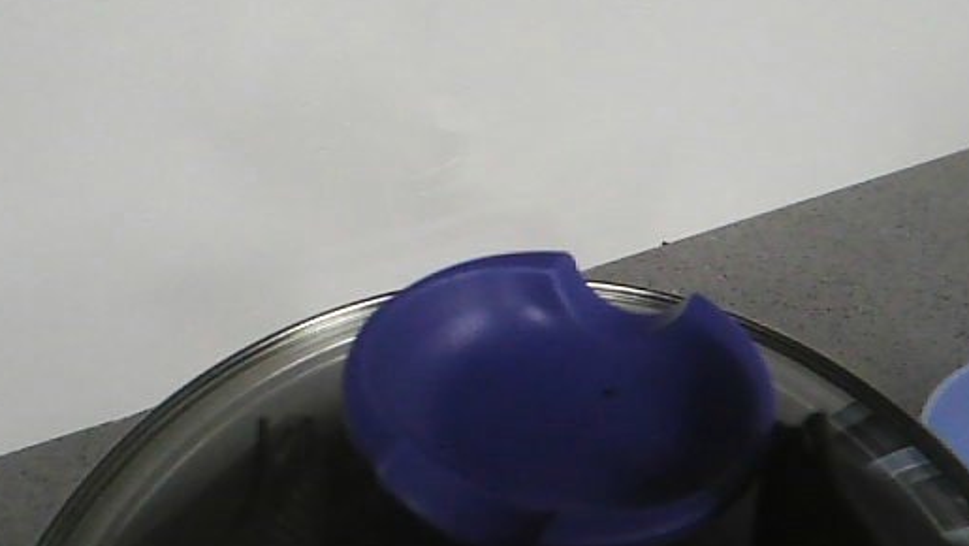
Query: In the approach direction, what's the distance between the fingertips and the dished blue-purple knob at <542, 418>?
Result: 0.4 inches
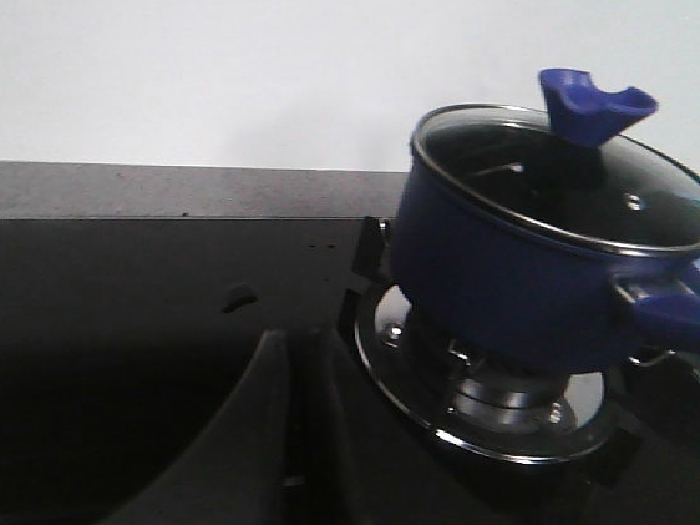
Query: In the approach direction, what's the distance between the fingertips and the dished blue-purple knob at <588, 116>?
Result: 8.2 inches
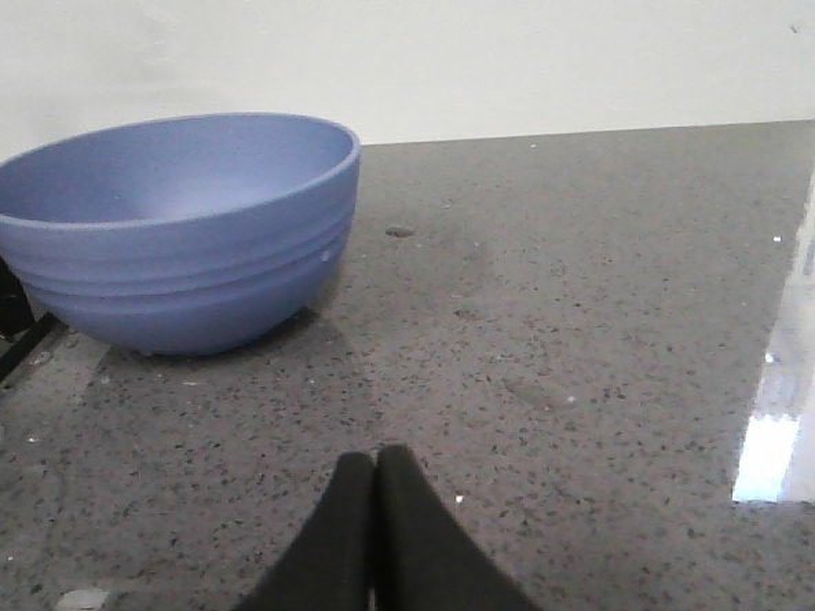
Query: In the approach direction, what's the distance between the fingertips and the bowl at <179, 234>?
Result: 4.2 inches
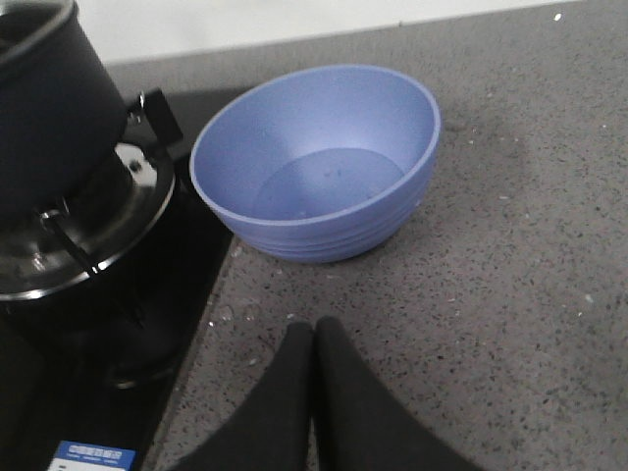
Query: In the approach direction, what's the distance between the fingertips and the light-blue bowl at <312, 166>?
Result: 9.6 inches
